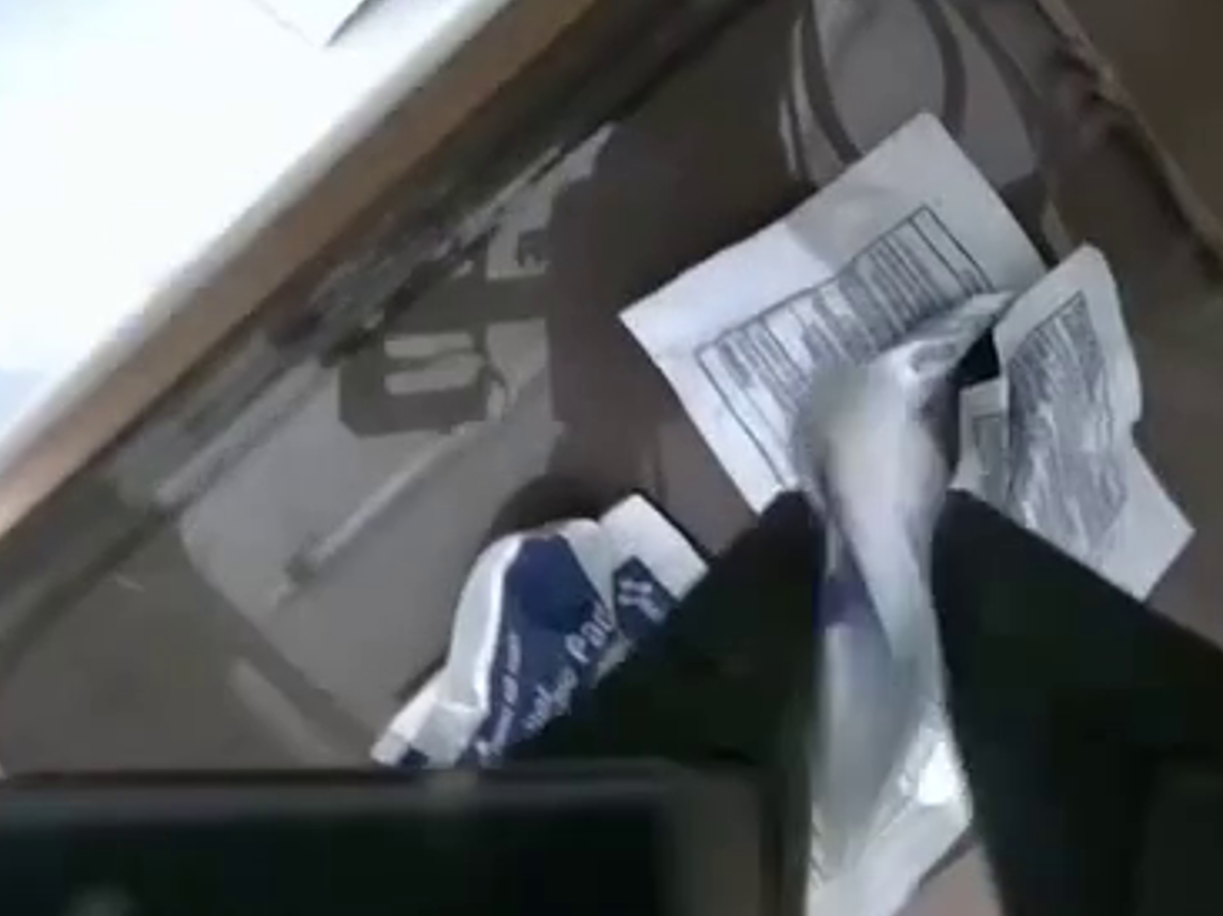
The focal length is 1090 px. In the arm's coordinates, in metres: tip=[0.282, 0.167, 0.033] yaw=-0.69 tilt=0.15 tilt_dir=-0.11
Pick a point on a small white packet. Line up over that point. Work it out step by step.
Small white packet: at (576, 583)
Going straight down, the gripper lands at: (815, 420)
Error right in the picture ~ -0.031 m
Error up in the picture ~ -0.020 m
Picture right, in the arm's axes = (cos(yaw), sin(yaw)) = (cos(-0.69), sin(-0.69)) = (0.771, -0.637)
Picture up, in the arm's axes = (-sin(yaw), cos(yaw)) = (0.637, 0.771)
Move = error right * picture right + error up * picture up = -0.031 * (0.771, -0.637) + (-0.020) * (0.637, 0.771) = (-0.037, 0.004) m
Target = tip + move = (0.282, 0.167) + (-0.037, 0.004) = (0.245, 0.171) m
Length of the move = sqrt((-0.037)**2 + 0.004**2) = 0.037 m
Already lined up (within 0.02 m)? 0.037 >= 0.02, so no
